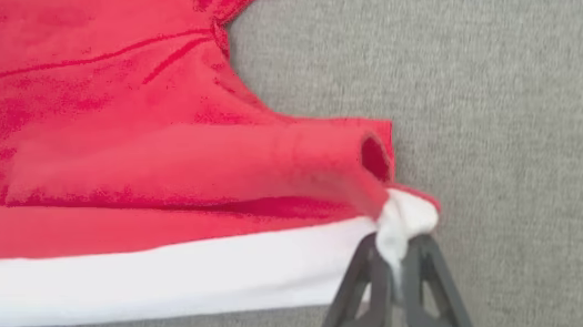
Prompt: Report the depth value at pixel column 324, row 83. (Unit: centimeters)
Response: 22cm

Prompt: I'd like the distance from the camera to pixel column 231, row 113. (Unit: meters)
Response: 0.22m

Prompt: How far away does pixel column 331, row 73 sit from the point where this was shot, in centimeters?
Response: 22cm

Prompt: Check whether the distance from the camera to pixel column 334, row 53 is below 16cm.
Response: No

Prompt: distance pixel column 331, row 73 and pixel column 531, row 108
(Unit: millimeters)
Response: 79mm

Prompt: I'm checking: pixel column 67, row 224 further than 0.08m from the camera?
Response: Yes

